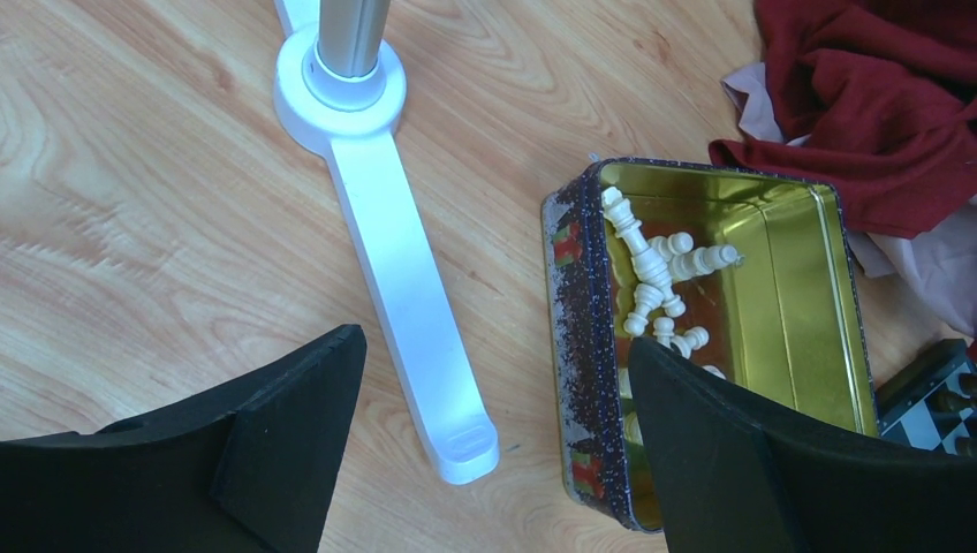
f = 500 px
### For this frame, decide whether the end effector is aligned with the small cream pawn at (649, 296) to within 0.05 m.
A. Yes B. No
B. No

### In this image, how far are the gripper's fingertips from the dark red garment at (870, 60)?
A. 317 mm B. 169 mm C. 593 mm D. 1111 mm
A. 317 mm

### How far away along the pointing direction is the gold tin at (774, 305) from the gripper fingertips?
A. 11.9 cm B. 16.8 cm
A. 11.9 cm

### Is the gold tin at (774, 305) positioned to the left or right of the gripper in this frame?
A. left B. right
B. right

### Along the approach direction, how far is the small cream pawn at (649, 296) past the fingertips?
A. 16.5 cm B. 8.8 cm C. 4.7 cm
B. 8.8 cm

